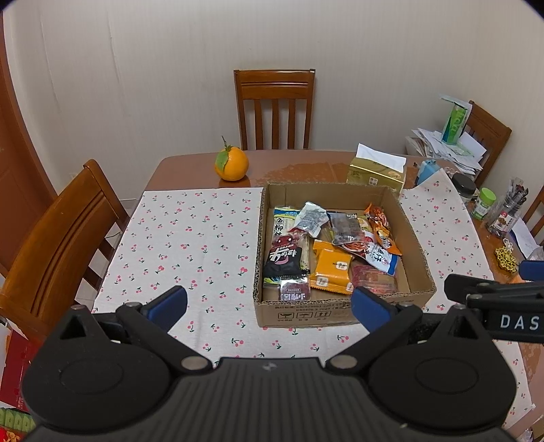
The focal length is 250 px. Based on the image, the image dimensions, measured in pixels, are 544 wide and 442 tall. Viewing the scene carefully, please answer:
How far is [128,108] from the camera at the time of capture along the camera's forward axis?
1.152 metres

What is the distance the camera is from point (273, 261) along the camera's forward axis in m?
0.369

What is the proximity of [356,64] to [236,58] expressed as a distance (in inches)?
23.53

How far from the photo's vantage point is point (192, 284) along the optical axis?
39.8 cm

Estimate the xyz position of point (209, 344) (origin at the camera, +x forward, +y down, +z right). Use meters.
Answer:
(0.327, 0.165, -0.084)

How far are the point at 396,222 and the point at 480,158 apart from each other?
1.124 m

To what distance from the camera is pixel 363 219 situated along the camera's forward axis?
1.485 feet

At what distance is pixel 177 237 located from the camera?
0.471m

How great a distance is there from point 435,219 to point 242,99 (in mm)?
997

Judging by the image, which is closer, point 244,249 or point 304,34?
point 244,249

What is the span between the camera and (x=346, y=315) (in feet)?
1.032

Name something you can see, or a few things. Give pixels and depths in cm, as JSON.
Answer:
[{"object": "black packet", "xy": [284, 260], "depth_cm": 36.3}, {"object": "orange packet", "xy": [332, 269], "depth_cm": 35.6}]

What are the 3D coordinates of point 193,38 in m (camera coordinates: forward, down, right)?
(0.924, -0.914, -0.366)

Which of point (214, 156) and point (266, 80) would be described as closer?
point (214, 156)

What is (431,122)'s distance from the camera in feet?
3.972

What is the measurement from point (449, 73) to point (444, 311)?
1409mm

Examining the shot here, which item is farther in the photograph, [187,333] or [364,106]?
[364,106]

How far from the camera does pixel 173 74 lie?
3.454 feet
